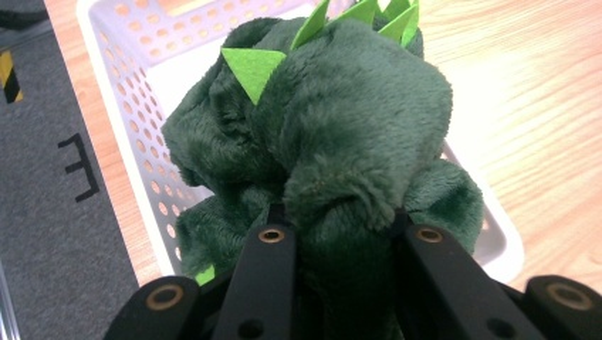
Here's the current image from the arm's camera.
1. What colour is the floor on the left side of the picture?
Dark grey.
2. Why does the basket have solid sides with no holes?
Its sides actually have many holes.
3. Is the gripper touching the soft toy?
Yes, it appears to be gripping it.
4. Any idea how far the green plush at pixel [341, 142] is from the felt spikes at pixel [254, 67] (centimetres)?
4.5 centimetres
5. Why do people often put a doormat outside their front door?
It lets people wipe dirt and water off their shoes before they come inside.
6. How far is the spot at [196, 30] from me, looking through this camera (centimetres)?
Somewhere near 25.1 centimetres.
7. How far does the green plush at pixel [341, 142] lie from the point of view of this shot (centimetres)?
Its depth is about 8.2 centimetres.
